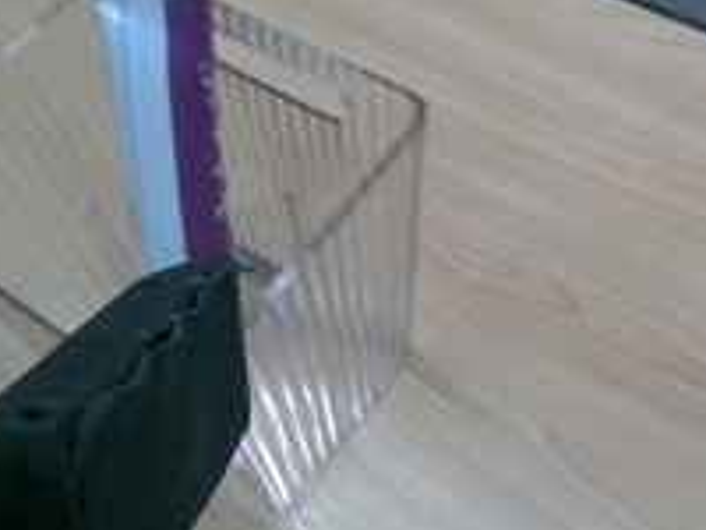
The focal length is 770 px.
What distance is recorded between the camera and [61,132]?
0.240 metres

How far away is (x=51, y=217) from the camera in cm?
25.3

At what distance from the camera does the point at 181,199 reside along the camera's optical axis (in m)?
0.235

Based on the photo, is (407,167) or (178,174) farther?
(178,174)

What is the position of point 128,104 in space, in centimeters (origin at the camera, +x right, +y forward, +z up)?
(-6.0, 22.5, 4.5)

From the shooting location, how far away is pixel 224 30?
216 millimetres

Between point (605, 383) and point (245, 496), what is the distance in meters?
0.127

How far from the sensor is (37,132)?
234mm

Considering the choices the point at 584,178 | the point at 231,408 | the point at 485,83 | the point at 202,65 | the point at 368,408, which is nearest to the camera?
the point at 231,408

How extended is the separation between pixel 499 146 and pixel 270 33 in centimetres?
15.3

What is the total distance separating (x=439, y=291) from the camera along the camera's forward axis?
293 mm

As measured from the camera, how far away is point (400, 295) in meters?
0.235

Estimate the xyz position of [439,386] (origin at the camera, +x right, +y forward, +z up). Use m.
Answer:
(0.031, 0.269, -0.043)

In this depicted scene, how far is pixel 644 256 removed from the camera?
0.960 ft

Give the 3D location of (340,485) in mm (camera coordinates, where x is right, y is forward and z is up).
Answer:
(-3, 253, -71)

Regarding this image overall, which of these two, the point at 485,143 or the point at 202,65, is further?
the point at 485,143

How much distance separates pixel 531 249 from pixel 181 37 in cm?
15.5

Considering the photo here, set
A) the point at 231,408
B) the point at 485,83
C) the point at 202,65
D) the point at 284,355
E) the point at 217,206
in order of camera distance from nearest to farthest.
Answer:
the point at 231,408 → the point at 284,355 → the point at 202,65 → the point at 217,206 → the point at 485,83

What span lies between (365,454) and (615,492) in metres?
0.083

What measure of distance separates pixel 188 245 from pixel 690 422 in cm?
17.5

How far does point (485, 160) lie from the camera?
33.0 centimetres

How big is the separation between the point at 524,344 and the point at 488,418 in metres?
0.032
